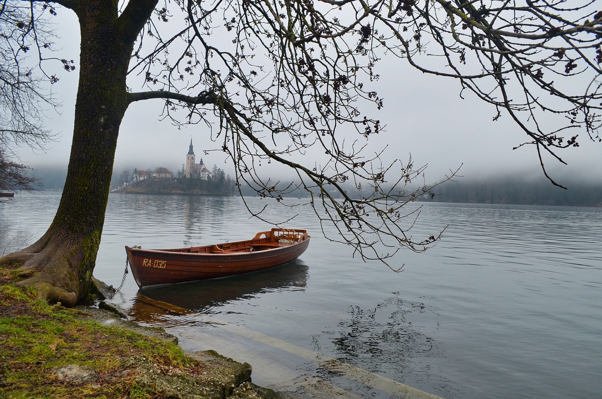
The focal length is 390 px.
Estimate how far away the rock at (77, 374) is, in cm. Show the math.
Edge pixels: (51, 371), (97, 377)
Real span ≈ 39.3 cm
Span in pixels = √((97 - 51)² + (377 - 371)²) = 46 px
Depth = focal length × real span / span in pixels = 390 × 39.3 / 46 = 333.2 cm
